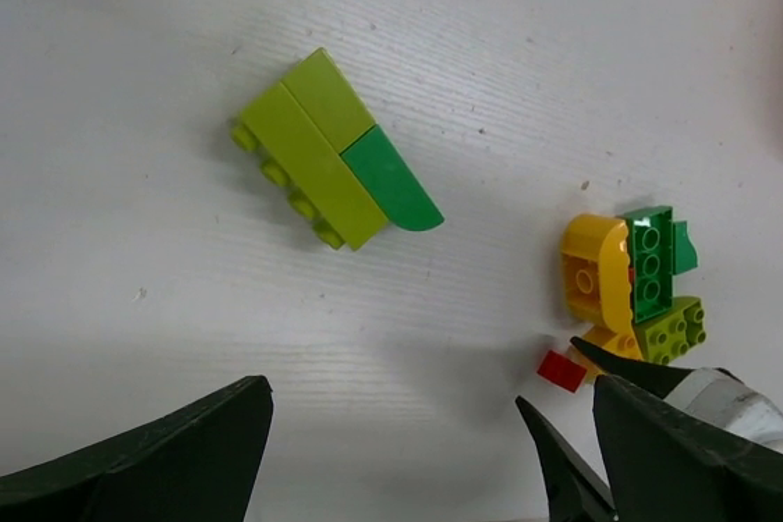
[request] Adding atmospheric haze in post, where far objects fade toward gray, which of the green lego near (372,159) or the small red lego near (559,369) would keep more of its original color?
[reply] the green lego
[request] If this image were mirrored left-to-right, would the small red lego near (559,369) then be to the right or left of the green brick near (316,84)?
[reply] left
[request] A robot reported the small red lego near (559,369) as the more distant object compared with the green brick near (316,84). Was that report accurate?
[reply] yes
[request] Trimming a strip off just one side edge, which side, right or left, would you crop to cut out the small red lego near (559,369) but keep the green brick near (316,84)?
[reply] right
